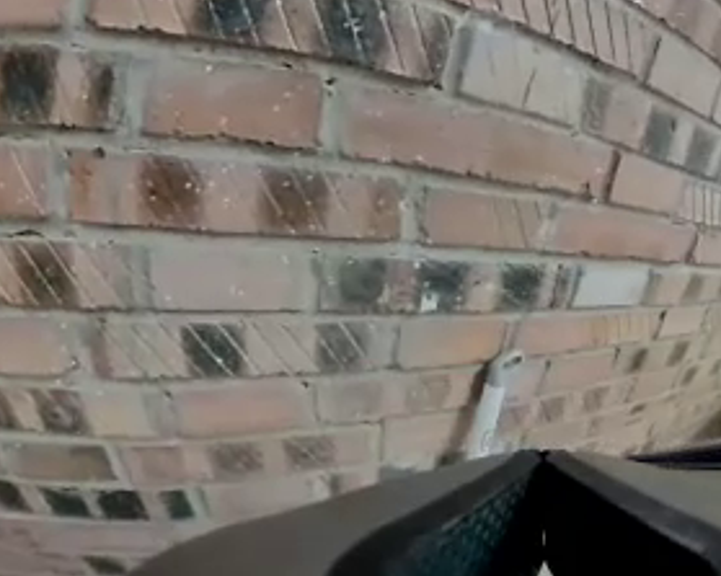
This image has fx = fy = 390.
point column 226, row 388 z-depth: 13.6 in
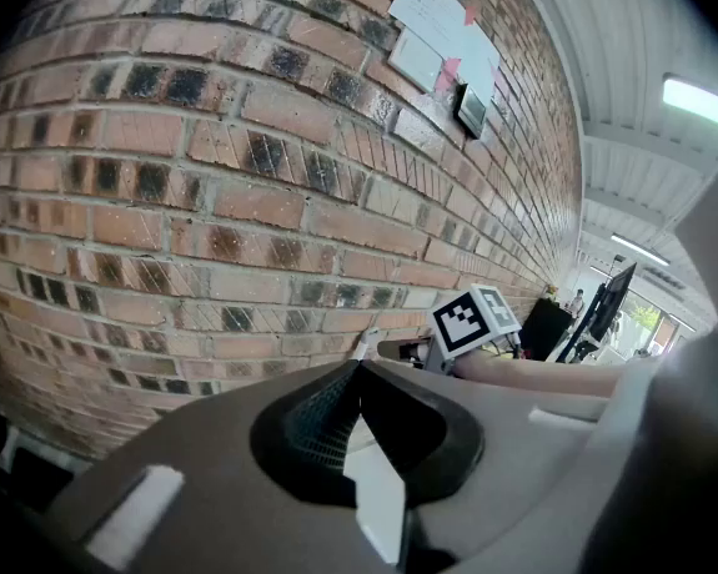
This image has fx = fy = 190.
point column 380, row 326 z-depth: 17.0 in
